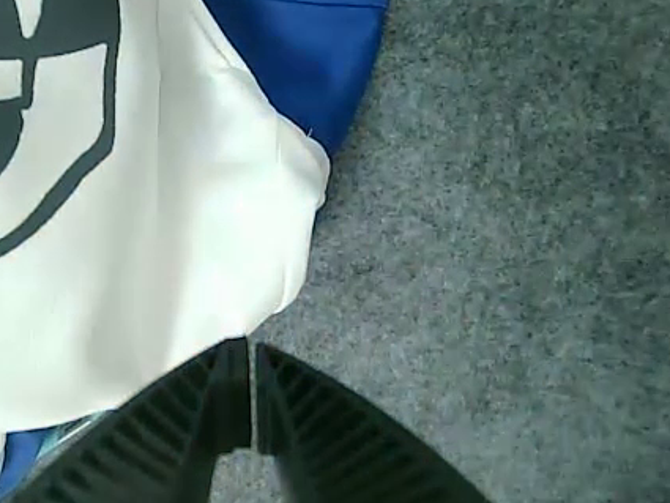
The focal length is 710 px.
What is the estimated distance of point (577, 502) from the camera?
0.873 ft

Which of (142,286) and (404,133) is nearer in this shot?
(142,286)

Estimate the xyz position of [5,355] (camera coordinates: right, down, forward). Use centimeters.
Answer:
(-7.1, 2.3, 15.1)

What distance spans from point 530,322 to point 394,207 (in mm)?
63

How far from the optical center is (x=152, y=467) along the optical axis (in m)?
0.096

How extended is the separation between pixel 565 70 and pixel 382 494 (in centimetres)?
18.8

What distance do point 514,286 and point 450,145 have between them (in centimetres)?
5.4

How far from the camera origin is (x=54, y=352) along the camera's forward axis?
0.516 feet

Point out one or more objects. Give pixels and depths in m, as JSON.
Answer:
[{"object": "white shirt", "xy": [27, 175], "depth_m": 0.152}]

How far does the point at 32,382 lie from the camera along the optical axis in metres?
0.156

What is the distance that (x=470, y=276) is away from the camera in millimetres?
253

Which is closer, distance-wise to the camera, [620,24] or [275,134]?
[275,134]

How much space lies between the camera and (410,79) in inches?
9.53

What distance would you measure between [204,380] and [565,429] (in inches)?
7.17

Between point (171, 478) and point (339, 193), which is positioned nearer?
point (171, 478)

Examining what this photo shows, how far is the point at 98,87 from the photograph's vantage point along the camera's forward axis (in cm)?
16.4

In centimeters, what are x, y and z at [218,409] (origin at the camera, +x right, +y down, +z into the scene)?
(-2.0, 2.6, 11.8)

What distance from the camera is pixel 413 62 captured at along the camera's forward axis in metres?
0.241
